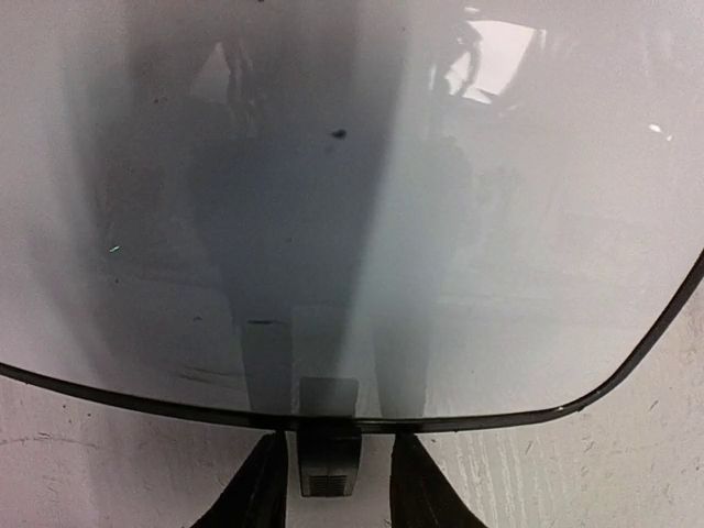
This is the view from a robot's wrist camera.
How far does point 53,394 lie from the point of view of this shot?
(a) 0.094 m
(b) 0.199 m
a
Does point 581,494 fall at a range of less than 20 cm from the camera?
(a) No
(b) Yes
b
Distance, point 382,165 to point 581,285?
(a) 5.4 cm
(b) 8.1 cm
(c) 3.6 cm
a
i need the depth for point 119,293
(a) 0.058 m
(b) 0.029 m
a
